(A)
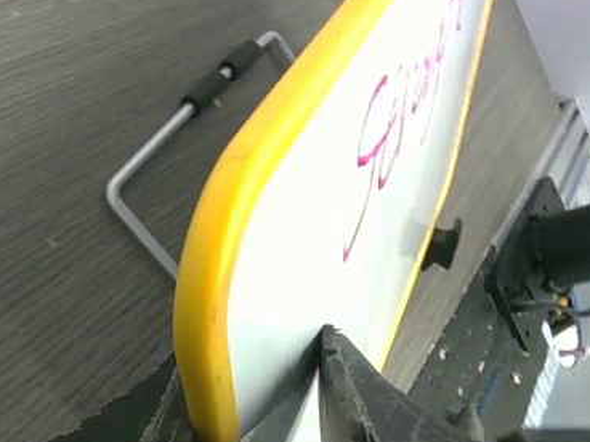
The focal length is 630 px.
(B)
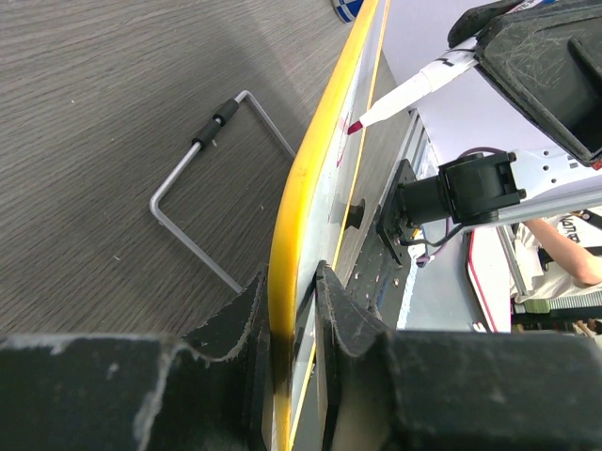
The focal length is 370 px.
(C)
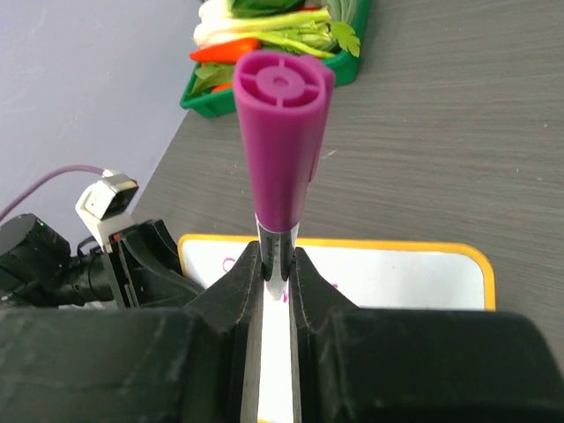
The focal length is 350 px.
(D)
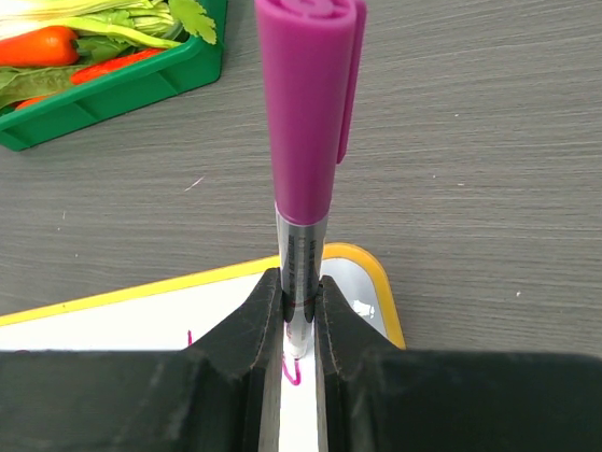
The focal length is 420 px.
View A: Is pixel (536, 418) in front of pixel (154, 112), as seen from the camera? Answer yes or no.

no

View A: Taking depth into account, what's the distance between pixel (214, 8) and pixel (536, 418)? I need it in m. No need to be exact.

Around 0.37 m.

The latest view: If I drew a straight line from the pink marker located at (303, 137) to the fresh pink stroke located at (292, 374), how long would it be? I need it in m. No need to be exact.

Just about 0.16 m.

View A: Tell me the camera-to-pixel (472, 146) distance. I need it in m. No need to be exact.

It's 0.51 m away.

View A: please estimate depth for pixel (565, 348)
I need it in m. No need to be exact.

It's about 0.54 m away.

